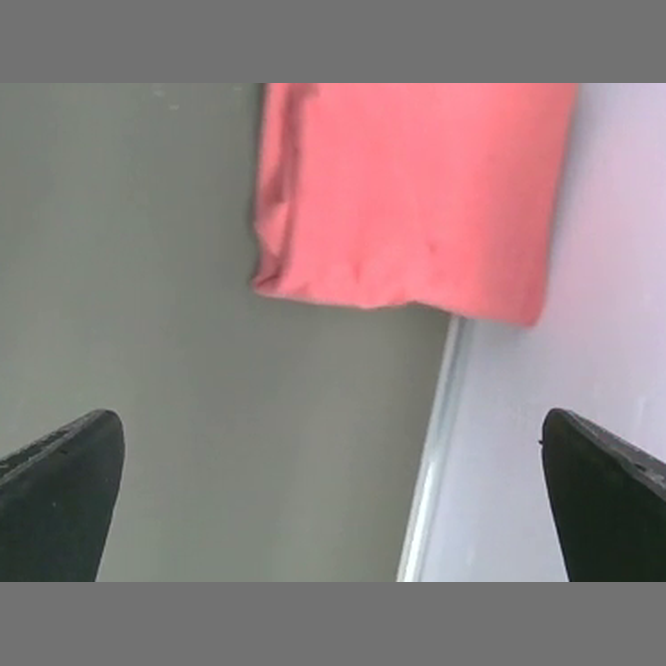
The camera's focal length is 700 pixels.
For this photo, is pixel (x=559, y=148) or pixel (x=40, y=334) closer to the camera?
Pixel (x=40, y=334)

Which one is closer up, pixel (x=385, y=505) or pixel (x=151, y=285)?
Pixel (x=151, y=285)

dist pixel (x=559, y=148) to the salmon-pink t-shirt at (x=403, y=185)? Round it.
0.15 m

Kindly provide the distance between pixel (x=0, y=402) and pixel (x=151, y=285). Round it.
0.11 m

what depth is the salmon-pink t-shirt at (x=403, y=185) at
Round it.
0.46 m

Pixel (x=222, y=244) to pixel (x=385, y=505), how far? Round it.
0.23 m

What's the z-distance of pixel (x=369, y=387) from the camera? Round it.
0.51 m

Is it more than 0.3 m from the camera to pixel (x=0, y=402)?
Yep

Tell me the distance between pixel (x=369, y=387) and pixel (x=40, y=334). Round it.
0.22 m

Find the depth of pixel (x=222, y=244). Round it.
0.45 m

